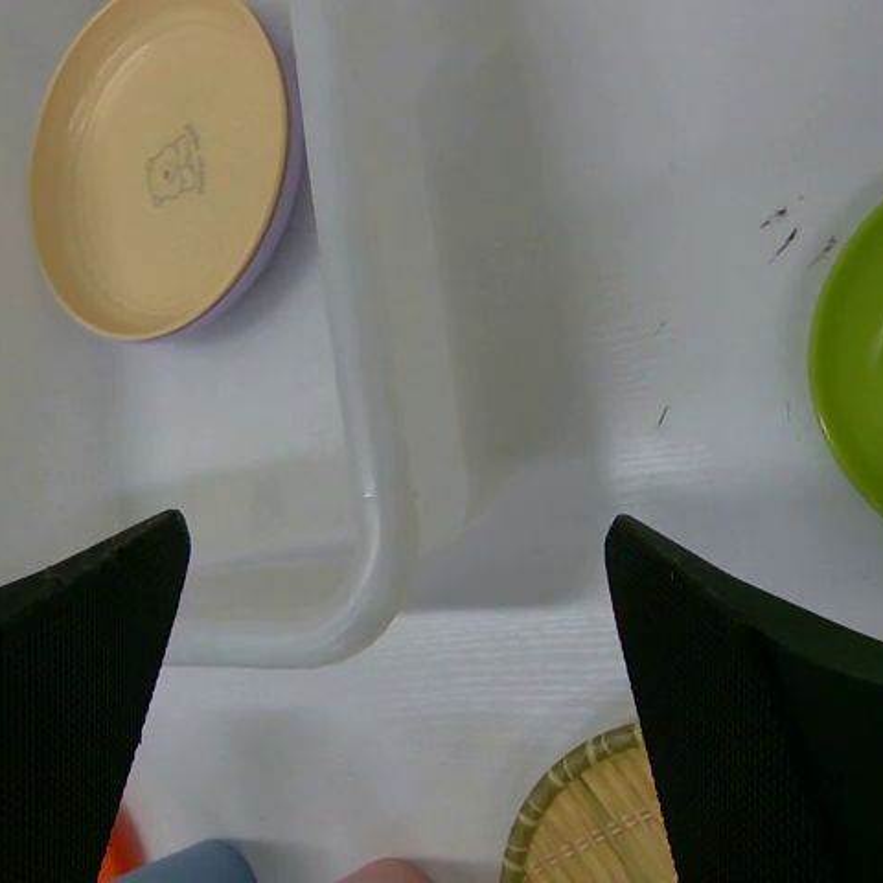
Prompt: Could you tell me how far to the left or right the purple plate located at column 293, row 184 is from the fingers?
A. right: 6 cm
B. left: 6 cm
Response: B.

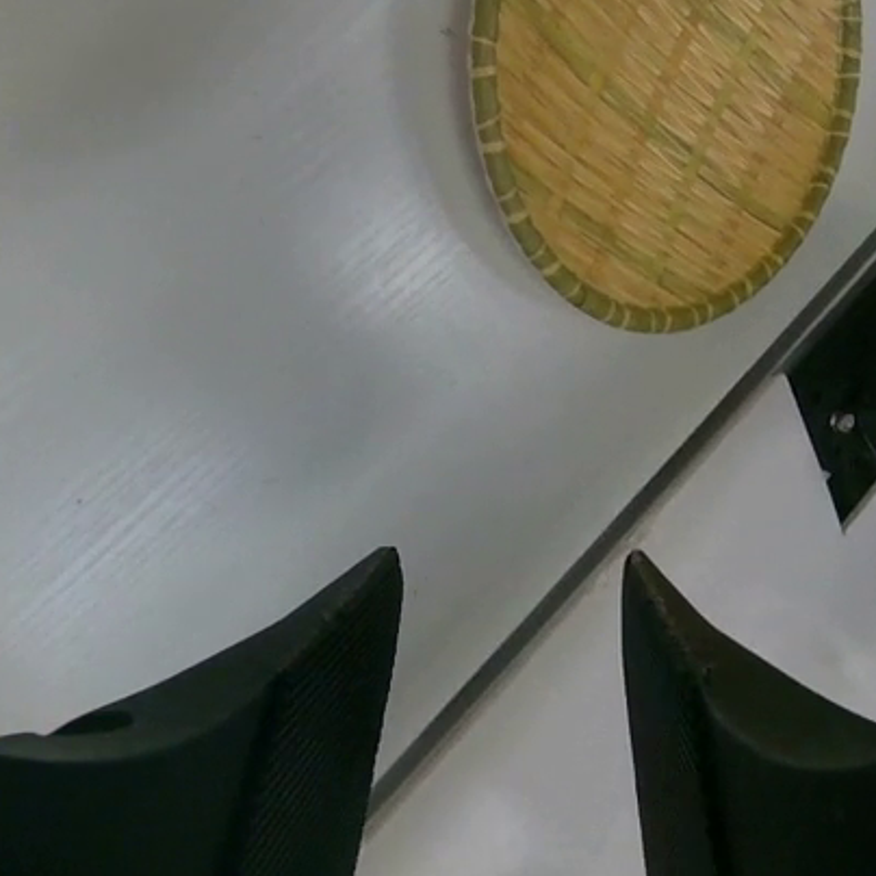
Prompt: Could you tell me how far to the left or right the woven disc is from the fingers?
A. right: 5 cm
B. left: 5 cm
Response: A.

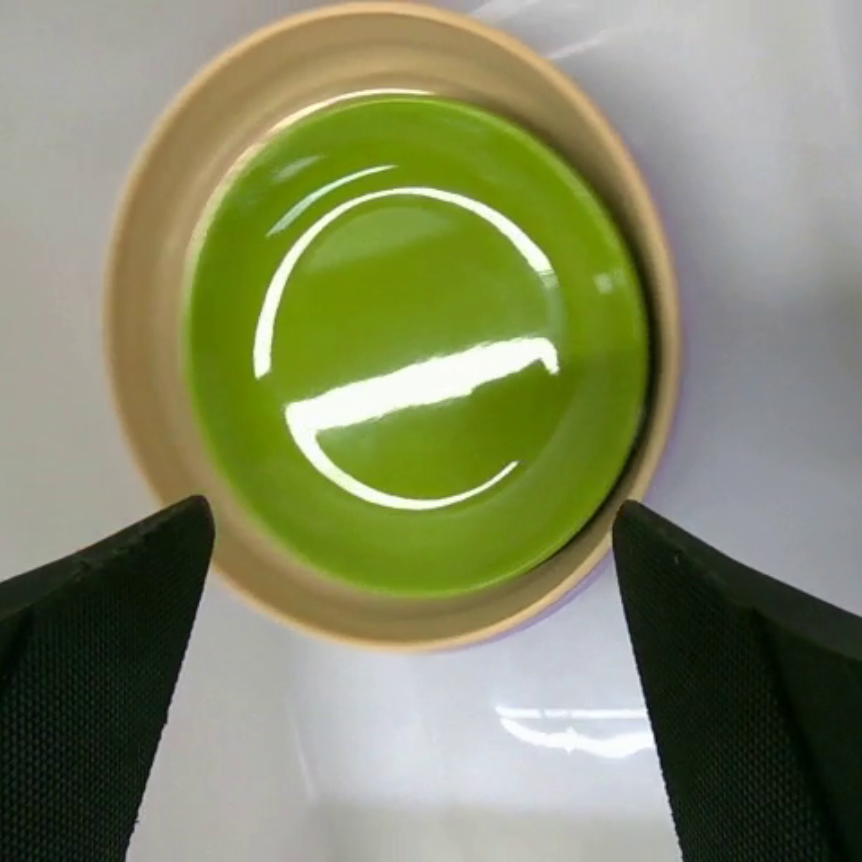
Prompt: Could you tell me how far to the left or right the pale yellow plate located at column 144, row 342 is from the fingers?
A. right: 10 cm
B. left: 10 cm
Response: B.

